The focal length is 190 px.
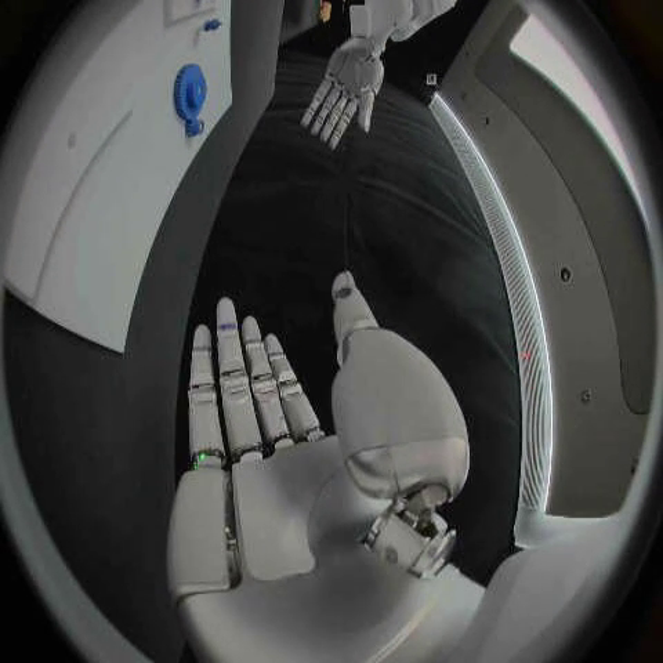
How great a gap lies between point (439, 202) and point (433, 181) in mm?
188

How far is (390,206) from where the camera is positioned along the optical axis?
2.862 feet

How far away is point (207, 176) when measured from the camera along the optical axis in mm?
251

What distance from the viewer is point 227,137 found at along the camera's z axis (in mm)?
274

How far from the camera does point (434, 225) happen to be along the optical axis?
901mm

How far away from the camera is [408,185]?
96.7cm

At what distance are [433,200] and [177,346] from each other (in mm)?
1376

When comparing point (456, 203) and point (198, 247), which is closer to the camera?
point (198, 247)

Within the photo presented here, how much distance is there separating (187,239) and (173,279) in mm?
61

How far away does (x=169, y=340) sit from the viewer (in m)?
0.226

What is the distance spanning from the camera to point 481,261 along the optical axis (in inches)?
36.03

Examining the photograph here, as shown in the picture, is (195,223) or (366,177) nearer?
(195,223)

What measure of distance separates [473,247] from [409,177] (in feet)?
1.829

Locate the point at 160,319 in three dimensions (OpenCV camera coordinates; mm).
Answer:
(-232, -12, 200)

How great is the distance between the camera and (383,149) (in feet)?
3.428

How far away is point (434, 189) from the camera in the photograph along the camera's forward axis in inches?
40.04

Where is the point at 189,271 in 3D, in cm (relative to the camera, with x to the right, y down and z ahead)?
(-23.6, -8.3, 26.5)

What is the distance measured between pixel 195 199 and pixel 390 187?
1.041 metres

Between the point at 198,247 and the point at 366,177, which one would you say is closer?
the point at 198,247

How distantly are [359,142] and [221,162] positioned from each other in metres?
1.155

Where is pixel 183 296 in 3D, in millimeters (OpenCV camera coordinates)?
(-239, -46, 254)
